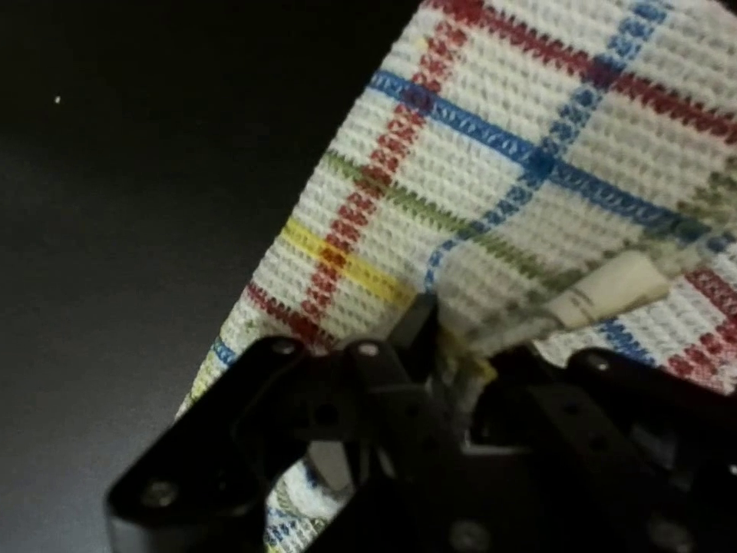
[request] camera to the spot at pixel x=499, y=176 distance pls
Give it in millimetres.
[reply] 166 millimetres
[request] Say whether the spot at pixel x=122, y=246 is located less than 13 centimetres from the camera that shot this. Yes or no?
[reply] No
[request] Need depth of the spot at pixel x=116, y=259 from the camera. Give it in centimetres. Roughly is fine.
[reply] 28 centimetres
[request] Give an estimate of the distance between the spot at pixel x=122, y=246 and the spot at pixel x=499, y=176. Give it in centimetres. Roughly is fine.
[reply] 20 centimetres
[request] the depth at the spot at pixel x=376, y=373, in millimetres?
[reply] 119 millimetres
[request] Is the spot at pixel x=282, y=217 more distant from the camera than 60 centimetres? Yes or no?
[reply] No
